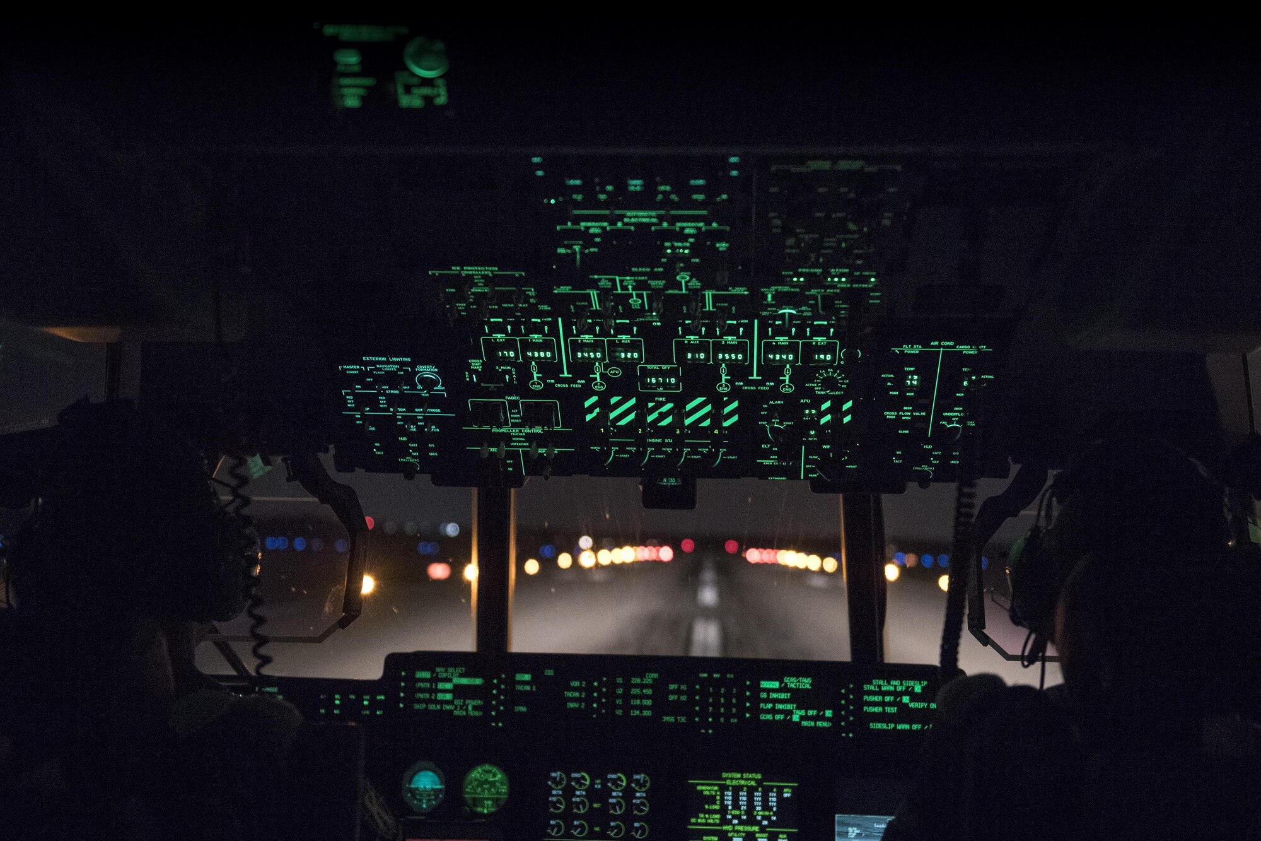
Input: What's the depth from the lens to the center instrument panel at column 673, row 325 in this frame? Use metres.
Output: 1.60 meters
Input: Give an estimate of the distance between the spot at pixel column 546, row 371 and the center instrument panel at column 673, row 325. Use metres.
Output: 0.25 meters
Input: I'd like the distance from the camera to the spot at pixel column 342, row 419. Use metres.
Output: 1.74 meters
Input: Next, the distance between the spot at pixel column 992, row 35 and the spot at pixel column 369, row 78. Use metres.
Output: 0.70 meters
